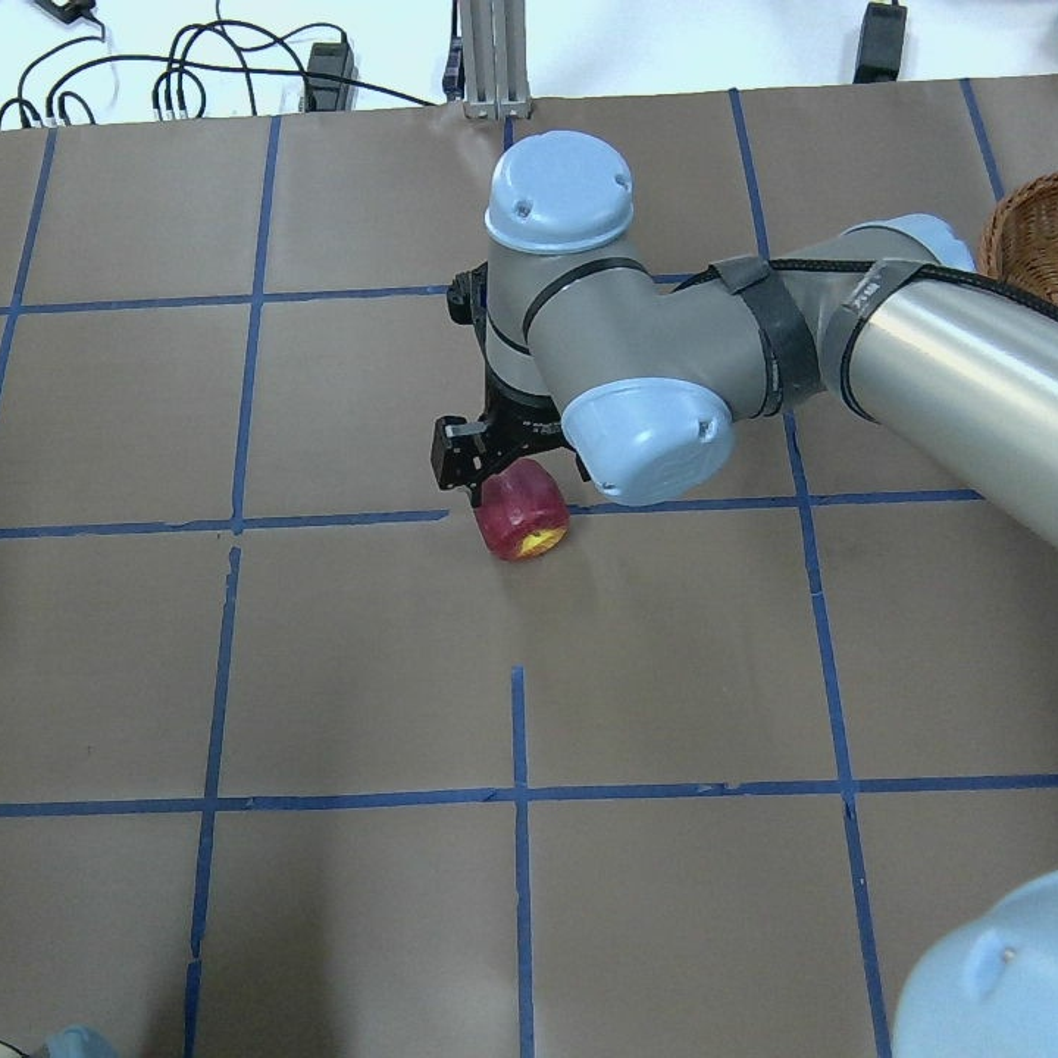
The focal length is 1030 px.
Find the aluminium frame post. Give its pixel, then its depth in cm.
(492, 33), 97.4 cm
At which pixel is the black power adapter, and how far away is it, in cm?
(880, 46), 115.6 cm
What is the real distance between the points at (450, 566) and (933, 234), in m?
0.476
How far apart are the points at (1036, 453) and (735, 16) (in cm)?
102.2
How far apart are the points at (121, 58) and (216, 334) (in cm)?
49.7
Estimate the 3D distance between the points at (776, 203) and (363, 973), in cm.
78.2
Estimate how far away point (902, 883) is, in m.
0.746
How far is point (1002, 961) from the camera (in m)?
0.216
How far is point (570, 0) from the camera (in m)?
1.242
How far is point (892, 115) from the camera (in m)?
1.044
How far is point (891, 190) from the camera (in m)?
1.000
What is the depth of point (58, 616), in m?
0.867
